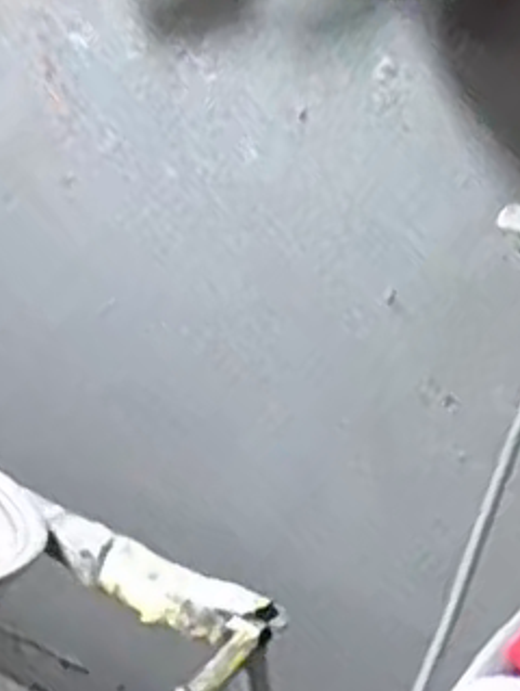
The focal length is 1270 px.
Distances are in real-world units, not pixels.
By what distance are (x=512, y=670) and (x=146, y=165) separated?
0.601 meters

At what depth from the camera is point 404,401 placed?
103.8cm

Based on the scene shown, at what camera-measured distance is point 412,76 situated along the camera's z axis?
2.853ft

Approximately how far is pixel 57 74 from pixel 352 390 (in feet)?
1.170

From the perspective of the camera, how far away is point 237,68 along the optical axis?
93.8 centimetres

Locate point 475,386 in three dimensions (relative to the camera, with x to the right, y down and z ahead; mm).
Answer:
(162, 31, 959)

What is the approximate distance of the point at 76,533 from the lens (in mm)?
933

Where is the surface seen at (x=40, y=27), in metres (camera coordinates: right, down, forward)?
(-0.173, -0.248, 1.035)

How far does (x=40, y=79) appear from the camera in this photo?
3.528ft

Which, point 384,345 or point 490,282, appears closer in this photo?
point 490,282

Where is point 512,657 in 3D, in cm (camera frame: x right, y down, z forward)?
(13.2, 16.2, 64.9)

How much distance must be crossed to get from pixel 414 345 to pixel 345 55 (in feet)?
0.765

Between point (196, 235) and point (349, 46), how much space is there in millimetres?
288

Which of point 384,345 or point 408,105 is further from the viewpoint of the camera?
point 384,345

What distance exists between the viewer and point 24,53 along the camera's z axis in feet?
3.465

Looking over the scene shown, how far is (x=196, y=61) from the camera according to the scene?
980 mm

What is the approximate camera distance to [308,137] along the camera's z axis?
3.104 feet

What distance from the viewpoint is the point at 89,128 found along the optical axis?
43.69 inches

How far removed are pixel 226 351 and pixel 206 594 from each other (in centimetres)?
37.4

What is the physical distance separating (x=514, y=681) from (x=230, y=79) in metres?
0.512
